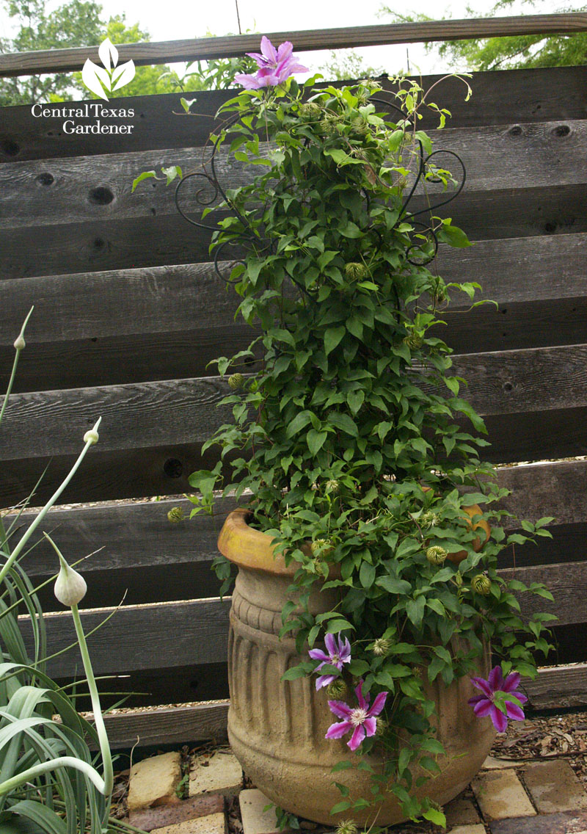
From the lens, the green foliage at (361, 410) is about 6.1 ft away.
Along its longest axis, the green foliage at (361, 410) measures 4.7 ft.
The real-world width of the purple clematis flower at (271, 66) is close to 0.4 ft.
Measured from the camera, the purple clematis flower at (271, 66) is 5.8 ft away.
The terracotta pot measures 1.7 ft across.
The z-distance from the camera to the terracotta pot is 5.9 ft.
